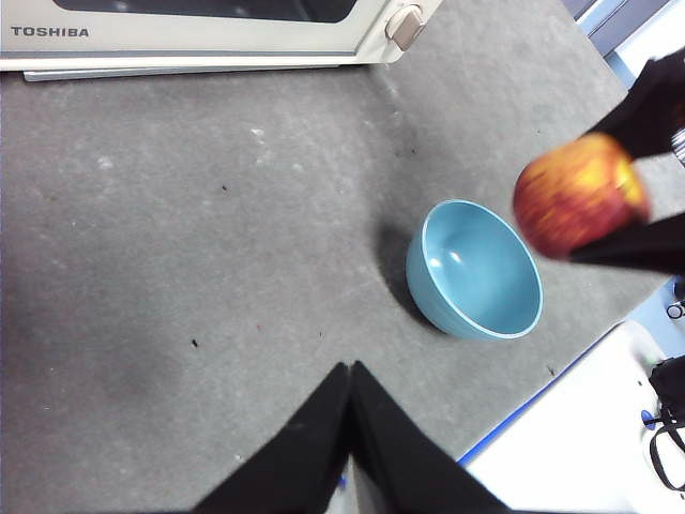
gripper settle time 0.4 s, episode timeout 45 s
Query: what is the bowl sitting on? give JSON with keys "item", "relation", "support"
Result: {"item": "bowl", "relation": "on", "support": "grey tabletop"}
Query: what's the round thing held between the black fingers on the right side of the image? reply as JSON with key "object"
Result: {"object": "apple"}
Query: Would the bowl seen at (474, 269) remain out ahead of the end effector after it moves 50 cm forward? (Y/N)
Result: N
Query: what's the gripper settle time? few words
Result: 0.4 s
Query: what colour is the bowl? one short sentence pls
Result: The bowl is light blue.
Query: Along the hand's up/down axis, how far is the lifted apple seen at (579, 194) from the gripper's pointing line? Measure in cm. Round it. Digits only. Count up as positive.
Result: 2
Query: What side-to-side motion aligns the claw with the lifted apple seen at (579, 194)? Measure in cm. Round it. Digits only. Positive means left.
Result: -11
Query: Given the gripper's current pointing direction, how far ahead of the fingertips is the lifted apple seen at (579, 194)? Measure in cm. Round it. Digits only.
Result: 12
